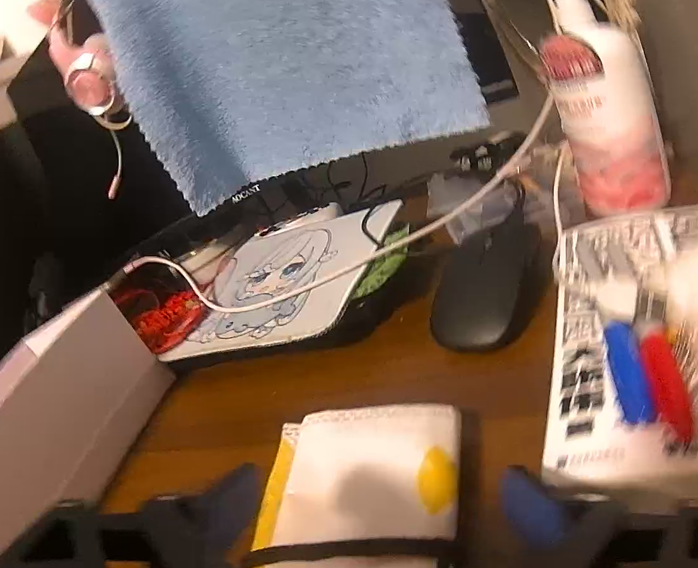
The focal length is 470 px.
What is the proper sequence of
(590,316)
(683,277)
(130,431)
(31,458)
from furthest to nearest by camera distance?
(130,431) > (31,458) > (590,316) > (683,277)

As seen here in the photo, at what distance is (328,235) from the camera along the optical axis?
0.428m

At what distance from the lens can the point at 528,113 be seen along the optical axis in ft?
1.386

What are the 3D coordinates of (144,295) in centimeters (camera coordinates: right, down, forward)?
(-25.1, 0.6, 54.0)

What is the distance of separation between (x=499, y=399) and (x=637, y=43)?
28.9cm

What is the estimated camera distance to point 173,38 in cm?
41.1

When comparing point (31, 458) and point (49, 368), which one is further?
point (49, 368)

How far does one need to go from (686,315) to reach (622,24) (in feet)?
0.837

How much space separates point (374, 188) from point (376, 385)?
322mm

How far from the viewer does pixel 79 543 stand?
0.203 ft

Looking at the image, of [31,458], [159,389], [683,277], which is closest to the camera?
[683,277]

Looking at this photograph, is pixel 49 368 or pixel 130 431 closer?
pixel 49 368

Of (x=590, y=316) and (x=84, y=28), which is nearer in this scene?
(x=590, y=316)

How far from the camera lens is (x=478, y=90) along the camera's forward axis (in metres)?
0.381

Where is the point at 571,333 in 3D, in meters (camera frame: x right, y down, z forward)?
(0.099, 0.020, 0.192)

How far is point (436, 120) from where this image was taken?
0.406 meters

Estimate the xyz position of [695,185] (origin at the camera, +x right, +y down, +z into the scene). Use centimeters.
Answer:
(26.1, -8.9, 28.5)

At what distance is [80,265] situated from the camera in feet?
1.919

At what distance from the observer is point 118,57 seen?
39.7cm

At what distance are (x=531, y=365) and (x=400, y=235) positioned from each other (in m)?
0.165

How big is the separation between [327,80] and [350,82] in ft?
0.070

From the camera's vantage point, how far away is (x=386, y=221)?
386 mm

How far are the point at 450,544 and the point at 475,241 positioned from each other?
20.4 cm
